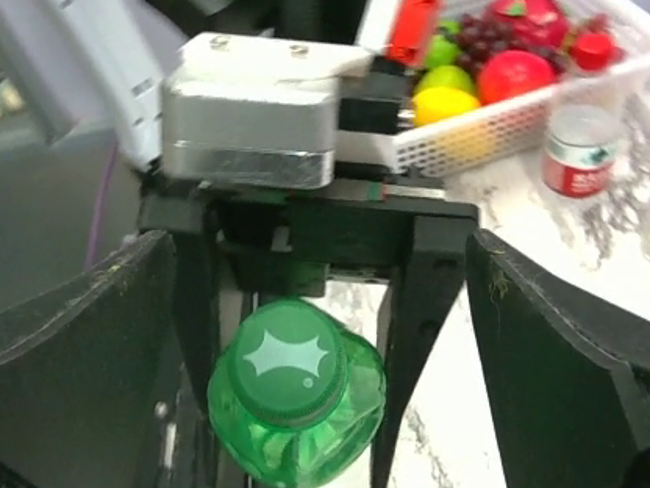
Operator: how wide the green cap is, in centimetres? Round it.
Robot: around 3 cm
Operator: What is the distance between the camera and the green cap, in centimetres? Round it.
Robot: around 15 cm
Operator: Measure the green bottle near (296,390) to the green cap near (285,354), straight line. [centimetres] Round it.
Robot: around 1 cm
Operator: Let me know the depth of the green bottle. [centimetres] Round it.
Robot: around 15 cm
